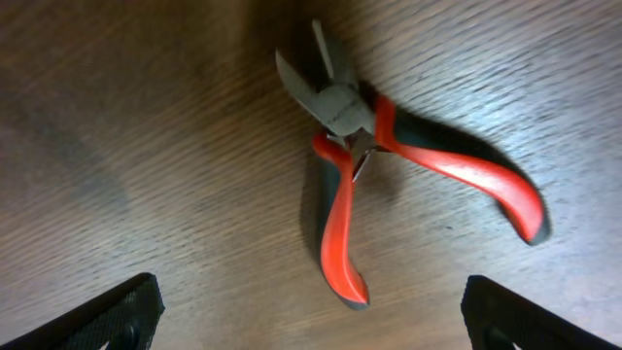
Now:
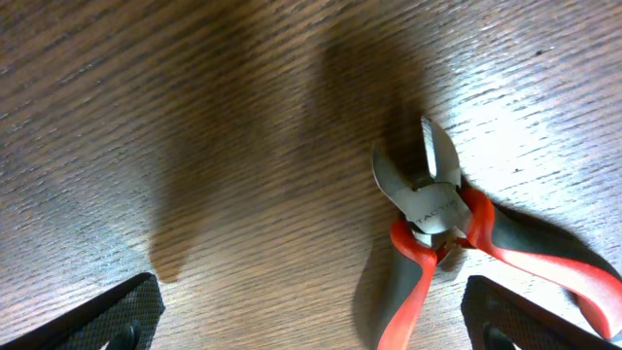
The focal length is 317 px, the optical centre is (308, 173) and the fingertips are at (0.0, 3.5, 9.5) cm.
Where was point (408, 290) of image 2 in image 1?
[334, 193]
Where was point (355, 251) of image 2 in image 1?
[292, 167]
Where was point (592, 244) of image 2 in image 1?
[508, 152]
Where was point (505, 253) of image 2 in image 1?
[410, 149]
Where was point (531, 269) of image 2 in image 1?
[440, 167]
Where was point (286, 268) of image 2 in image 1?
[234, 186]
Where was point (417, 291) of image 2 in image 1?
[341, 193]
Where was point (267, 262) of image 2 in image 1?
[217, 182]
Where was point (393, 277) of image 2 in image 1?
[324, 187]
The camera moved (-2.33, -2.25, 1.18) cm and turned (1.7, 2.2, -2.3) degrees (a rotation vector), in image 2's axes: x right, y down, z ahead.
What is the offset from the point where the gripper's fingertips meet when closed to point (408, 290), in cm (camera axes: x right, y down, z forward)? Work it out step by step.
Same point in image 1: (334, 193)
Lens distortion: small
With the camera's turn undone = (334, 193) rotated by (-1.7, -2.2, 2.3) degrees = (321, 203)
Disparity in x = 321 − 408 = -87 px
Pixels from centre = 321 − 308 = 13 px
Depth = (focal length × move right − pixels from centre × move ahead) ÷ disparity = (317 × (-2.33) − 13 × 1.18) ÷ (-87) = (-738.61 − 15.34) ÷ (-87) = -753.95 ÷ (-87) = 8.7 cm
Right of the camera = (x − centre x) × depth ÷ focal length = (408 − 308) × 8.7 ÷ 317 = 2.7 cm
Down from the camera = (y − centre y) × depth ÷ focal length = (290 − 173) × 8.7 ÷ 317 = 3.2 cm
Offset = (right, down, depth) − fingertips = (2.7, 3.2, 8.7) − (0.0, 3.5, 9.5) = (2.7, -0.3, -0.8) cm
Between the fingers? maybe
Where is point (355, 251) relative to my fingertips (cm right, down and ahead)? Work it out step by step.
Same point in image 1: (292, 167)
Lens distortion: small
With the camera's turn undone = (292, 167) rotated by (-1.7, -2.2, 2.3) degrees = (280, 176)
Disparity in x = 280 − 355 = -75 px
Pixels from centre = 280 − 308 = -28 px
Depth = (focal length × move right − pixels from centre × move ahead) ÷ disparity = (317 × (-2.33) − (-28) × 1.18) ÷ (-75) = (-738.61 − (-33.04)) ÷ (-75) = -705.57 ÷ (-75) = 9.4 cm
Right of the camera = (x − centre x) × depth ÷ focal length = (355 − 308) × 9.4 ÷ 317 = 1.4 cm
Down from the camera = (y − centre y) × depth ÷ focal length = (251 − 173) × 9.4 ÷ 317 = 2.3 cm
Offset = (right, down, depth) − fingertips = (1.4, 2.3, 9.4) − (0.0, 3.5, 9.5) = (1.4, -1.2, -0.1) cm
Between the fingers? maybe
